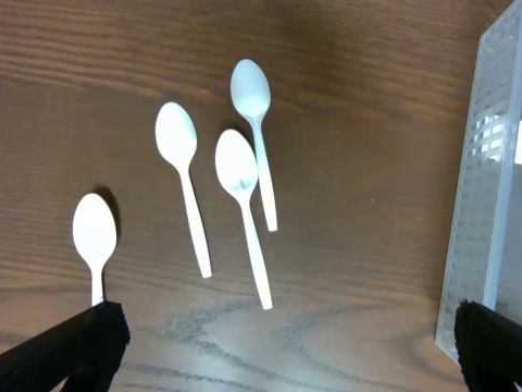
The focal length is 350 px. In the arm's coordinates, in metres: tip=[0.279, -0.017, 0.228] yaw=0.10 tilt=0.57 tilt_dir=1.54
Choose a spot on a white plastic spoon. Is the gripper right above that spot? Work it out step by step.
White plastic spoon: at (251, 97)
Where the gripper would land: (264, 259)
Error right in the picture ≈ -0.014 m
Error up in the picture ≈ 0.153 m
Picture right, in the arm's axes = (cos(yaw), sin(yaw)) = (cos(0.10), sin(0.10)) = (0.995, 0.100)
Picture up, in the arm's axes = (-sin(yaw), cos(yaw)) = (-0.100, 0.995)
Move = error right * picture right + error up * picture up = -0.014 * (0.995, 0.100) + 0.153 * (-0.100, 0.995) = (-0.029, 0.151) m
Goal = tip + move = (0.279, -0.017) + (-0.029, 0.151) = (0.250, 0.134) m
Length of the move = sqrt((-0.029)^2 + 0.151^2) = 0.154 m
Lined up (within 0.02 m)? 0.154 >= 0.02, so no
